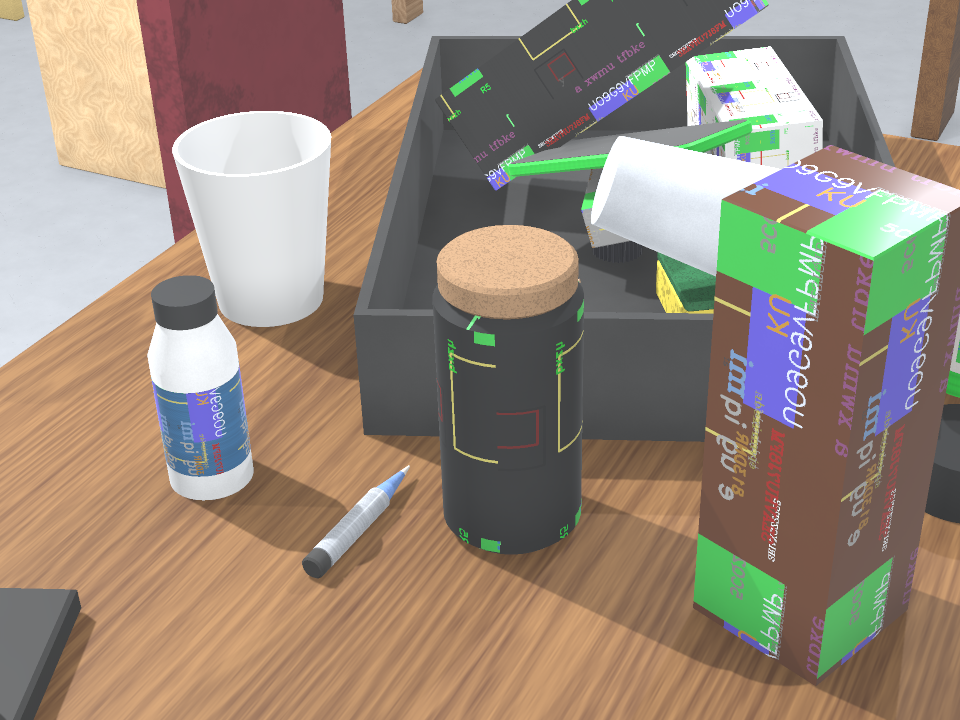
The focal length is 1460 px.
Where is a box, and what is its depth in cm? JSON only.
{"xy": [824, 403], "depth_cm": 54.9}
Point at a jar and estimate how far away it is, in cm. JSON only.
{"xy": [509, 387], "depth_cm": 63.6}
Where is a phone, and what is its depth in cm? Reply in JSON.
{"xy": [600, 147], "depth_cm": 89.3}
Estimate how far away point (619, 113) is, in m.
1.09
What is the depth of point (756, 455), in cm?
58.8
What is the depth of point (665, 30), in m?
0.90
